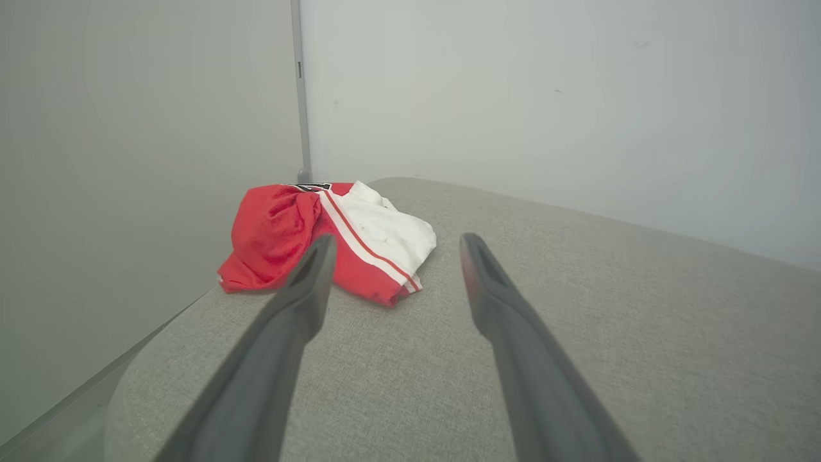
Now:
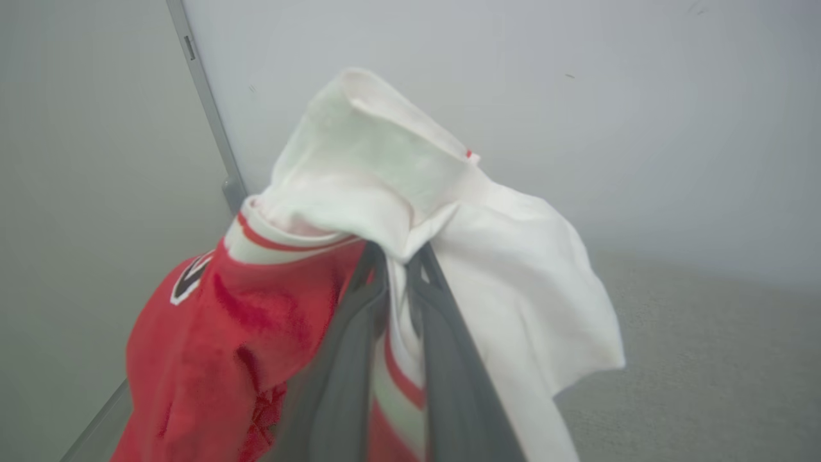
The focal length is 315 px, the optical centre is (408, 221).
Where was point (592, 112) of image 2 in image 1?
[564, 109]
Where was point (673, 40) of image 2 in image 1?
[614, 55]
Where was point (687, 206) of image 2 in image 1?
[647, 181]
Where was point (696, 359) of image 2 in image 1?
[635, 245]
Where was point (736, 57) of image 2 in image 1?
[659, 64]
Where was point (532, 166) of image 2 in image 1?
[525, 154]
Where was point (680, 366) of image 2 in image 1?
[621, 246]
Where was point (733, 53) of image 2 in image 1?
[657, 62]
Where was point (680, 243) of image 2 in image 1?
[648, 215]
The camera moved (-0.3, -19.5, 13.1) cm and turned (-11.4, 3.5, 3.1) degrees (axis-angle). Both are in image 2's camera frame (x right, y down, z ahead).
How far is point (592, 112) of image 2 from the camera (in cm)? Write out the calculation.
Match in image 1: (564, 109)
Lens distortion: small
With the camera's turn undone = (564, 109) rotated by (11.4, -3.5, -3.1) degrees = (546, 28)
Shift in y = 28 - 112 = -84 px
Pixels from centre = 28 - 221 = -193 px
Depth = (focal length * move down - pixels from centre * move ahead) / shift = (315 * (-19.5) - (-193) * 13.1) / (-84) = (-6142.5 - (-2528.3)) / (-84) = -3614.2 / (-84) = 43.0 cm
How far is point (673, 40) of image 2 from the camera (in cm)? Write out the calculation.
Match in image 1: (614, 55)
Lens distortion: too large to triangulate
Estimated depth ≈ 35.3 cm
